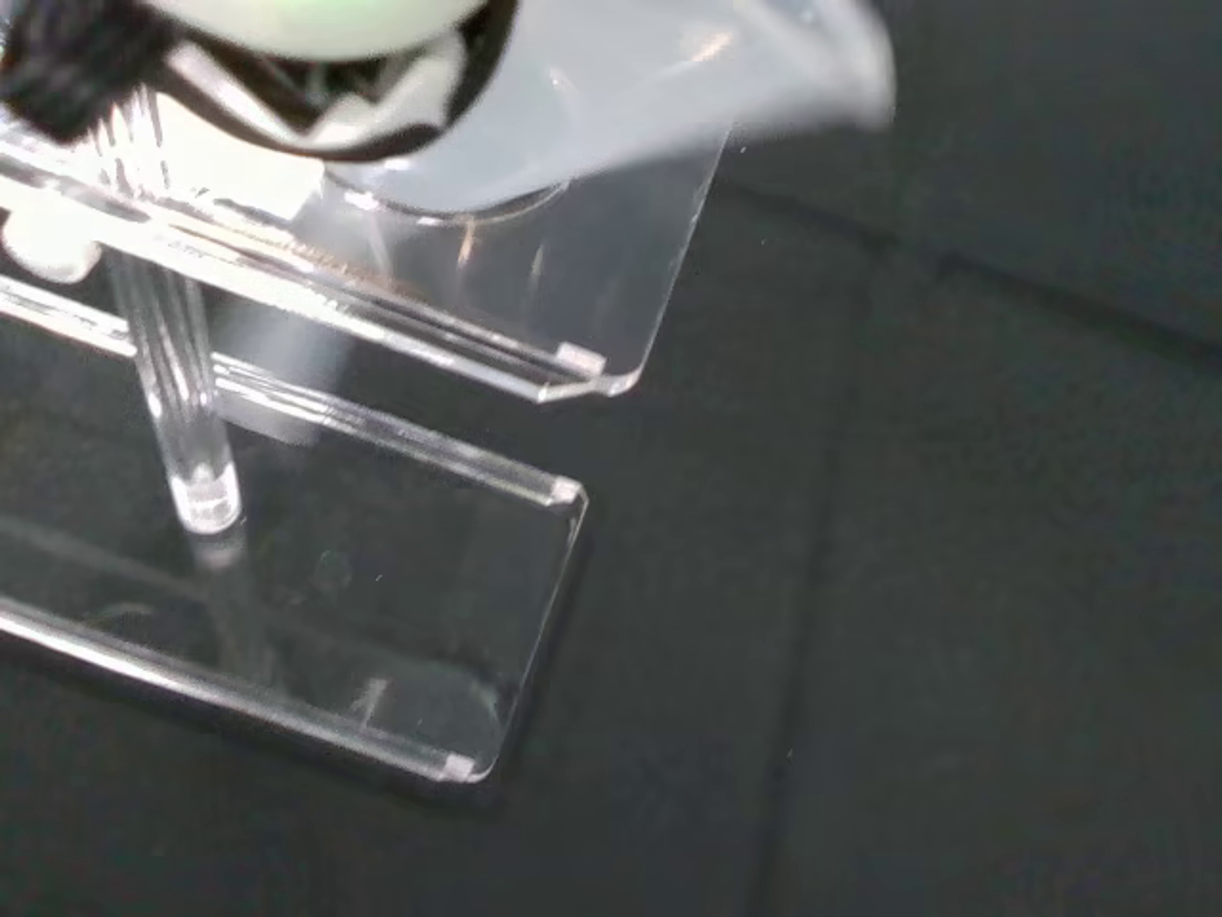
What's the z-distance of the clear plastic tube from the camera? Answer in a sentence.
The depth of the clear plastic tube is 23.6 centimetres.

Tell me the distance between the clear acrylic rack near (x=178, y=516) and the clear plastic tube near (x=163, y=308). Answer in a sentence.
The distance from the clear acrylic rack near (x=178, y=516) to the clear plastic tube near (x=163, y=308) is 10.8 centimetres.

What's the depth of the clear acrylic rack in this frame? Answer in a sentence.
The clear acrylic rack is at a depth of 32.8 centimetres.

